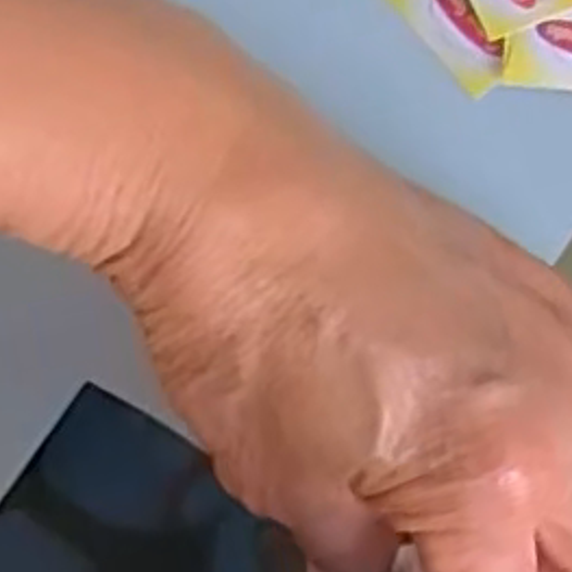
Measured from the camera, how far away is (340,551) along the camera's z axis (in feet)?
0.835

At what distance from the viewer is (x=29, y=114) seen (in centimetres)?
20.2

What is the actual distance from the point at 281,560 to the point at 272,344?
93mm

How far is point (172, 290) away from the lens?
0.700 ft

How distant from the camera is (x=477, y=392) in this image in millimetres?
213

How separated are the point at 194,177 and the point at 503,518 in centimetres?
8.1

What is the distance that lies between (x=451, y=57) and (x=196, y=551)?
0.461 feet

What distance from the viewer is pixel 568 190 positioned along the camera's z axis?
33.8 centimetres

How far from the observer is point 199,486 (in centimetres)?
29.4

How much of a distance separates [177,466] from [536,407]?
0.350 feet

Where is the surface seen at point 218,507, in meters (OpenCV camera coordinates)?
(-0.016, 0.052, 0.291)

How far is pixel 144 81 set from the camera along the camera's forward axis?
0.681 feet

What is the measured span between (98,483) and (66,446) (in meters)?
0.012

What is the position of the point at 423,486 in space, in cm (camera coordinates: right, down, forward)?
(2.4, 3.6, 21.7)

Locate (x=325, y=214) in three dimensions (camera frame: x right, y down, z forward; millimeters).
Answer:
(7, -12, 213)

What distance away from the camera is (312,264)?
209 millimetres

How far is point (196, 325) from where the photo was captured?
0.215 meters
